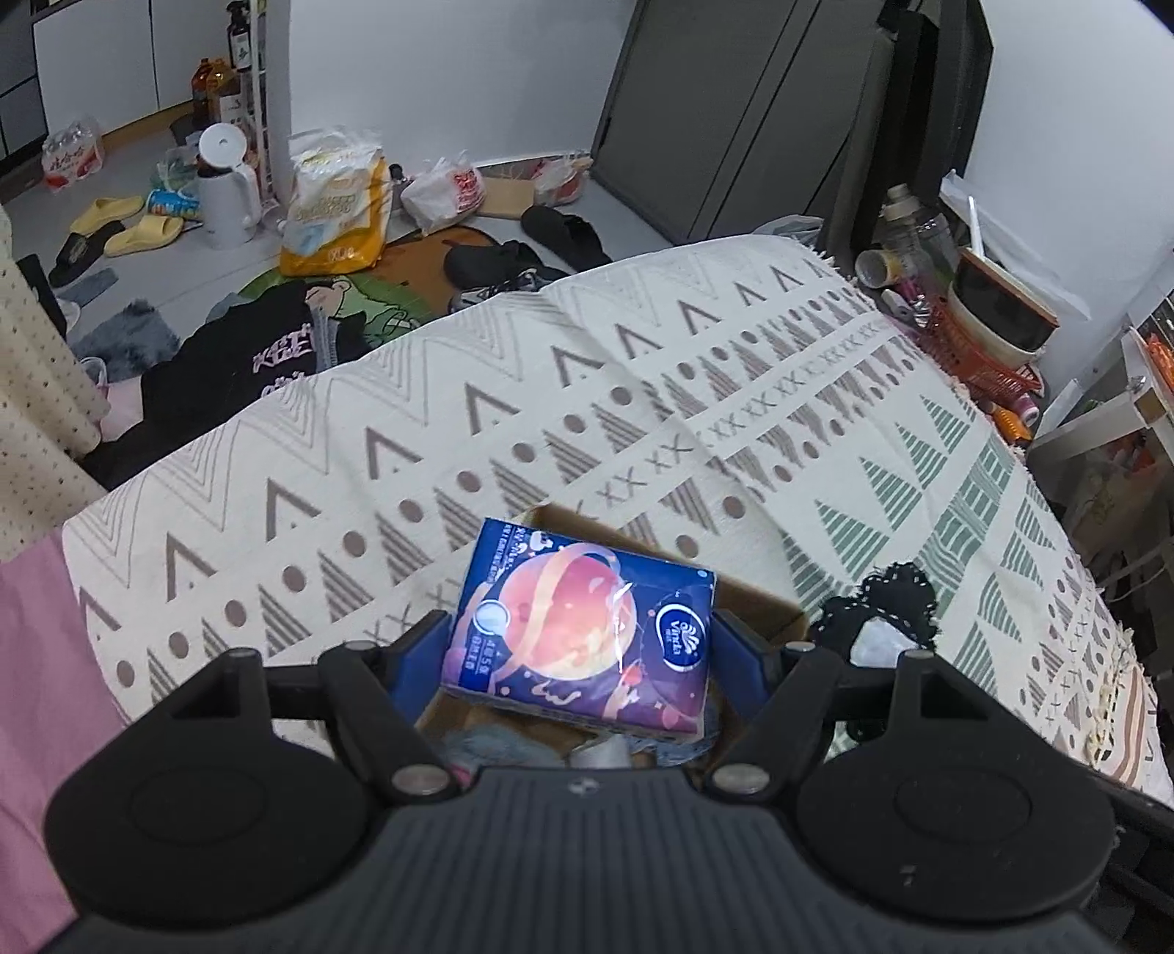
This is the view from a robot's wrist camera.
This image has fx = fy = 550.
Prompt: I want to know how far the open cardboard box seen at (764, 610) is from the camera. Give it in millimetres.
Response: 260 millimetres.

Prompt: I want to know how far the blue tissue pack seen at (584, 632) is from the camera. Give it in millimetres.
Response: 135 millimetres.

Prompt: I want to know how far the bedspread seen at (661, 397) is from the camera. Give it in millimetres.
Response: 437 millimetres.

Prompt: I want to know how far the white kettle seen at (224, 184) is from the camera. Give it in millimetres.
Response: 863 millimetres.

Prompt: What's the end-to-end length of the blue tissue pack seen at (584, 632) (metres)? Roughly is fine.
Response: 0.07 metres.

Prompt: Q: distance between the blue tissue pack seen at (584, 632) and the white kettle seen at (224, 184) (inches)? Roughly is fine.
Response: 50 inches.

